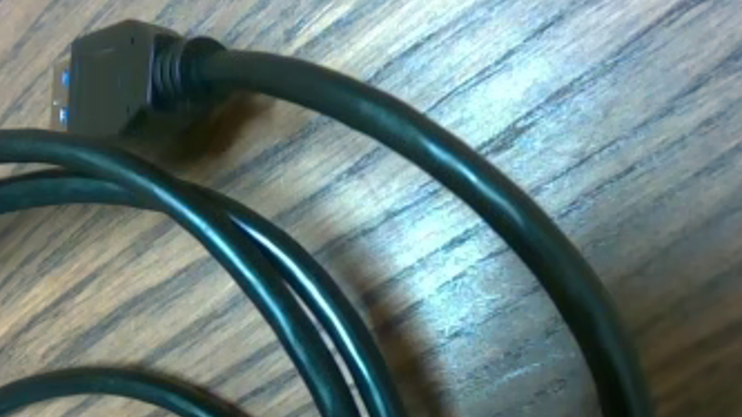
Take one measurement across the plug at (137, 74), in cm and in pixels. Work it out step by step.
Real size ≈ 1.6 cm
Edges: (137, 21), (137, 134)
Size in the image = 134 - 21 = 113 px
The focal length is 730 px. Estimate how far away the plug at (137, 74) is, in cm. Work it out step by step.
Depth = focal length * real size / size in the image = 730 * 1.6 / 113 = 10.3 cm
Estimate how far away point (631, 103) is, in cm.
9.7
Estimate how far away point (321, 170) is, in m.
0.112
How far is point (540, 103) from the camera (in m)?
0.100
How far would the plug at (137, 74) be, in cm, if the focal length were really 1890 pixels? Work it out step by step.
Depth = focal length * real size / size in the image = 1890 * 1.6 / 113 = 26.8 cm
